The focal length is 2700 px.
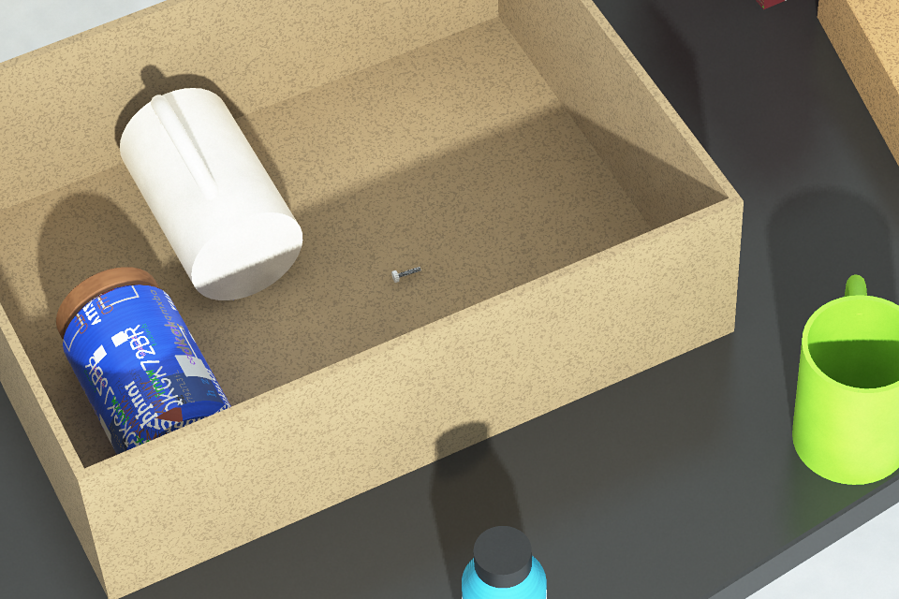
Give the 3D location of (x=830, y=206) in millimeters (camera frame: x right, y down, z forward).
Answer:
(234, -57, 1656)

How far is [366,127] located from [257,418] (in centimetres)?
32.1

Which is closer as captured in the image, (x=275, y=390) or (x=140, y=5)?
(x=275, y=390)

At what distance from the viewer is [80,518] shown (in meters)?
1.474

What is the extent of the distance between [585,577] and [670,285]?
0.173 metres

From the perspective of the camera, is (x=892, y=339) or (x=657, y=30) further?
(x=657, y=30)

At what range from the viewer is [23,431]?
1574 mm

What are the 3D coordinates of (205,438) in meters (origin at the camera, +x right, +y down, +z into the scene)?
(-0.129, 0.074, 1.431)

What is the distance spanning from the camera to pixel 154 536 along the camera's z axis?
4.837ft

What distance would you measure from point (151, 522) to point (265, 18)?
35.8 centimetres

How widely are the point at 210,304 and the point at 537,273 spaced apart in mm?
198

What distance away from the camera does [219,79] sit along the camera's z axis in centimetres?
168.1

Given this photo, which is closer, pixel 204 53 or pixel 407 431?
pixel 407 431

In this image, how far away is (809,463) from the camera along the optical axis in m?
1.534

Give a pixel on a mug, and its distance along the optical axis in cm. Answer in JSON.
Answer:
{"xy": [210, 194], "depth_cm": 157.6}

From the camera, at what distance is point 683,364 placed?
1586 mm

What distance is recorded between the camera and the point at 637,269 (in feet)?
4.936

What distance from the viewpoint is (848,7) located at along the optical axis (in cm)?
168.6
